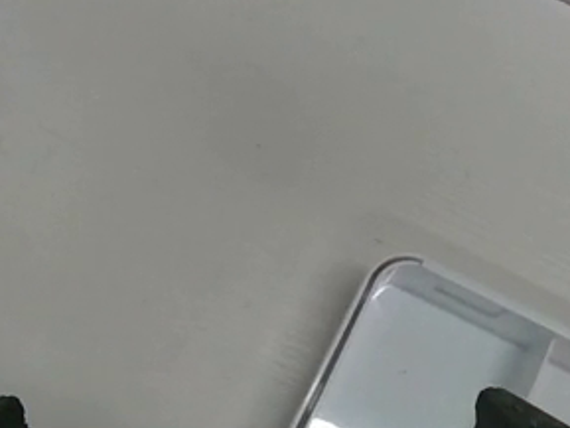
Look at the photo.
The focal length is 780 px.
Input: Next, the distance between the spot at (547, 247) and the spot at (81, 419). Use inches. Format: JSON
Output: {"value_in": 9.3}
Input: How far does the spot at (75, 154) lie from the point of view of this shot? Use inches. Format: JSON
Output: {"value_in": 15.2}
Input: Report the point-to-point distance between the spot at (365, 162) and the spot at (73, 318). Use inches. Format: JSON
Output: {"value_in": 6.3}
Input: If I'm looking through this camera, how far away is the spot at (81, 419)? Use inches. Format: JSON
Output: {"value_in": 13.7}
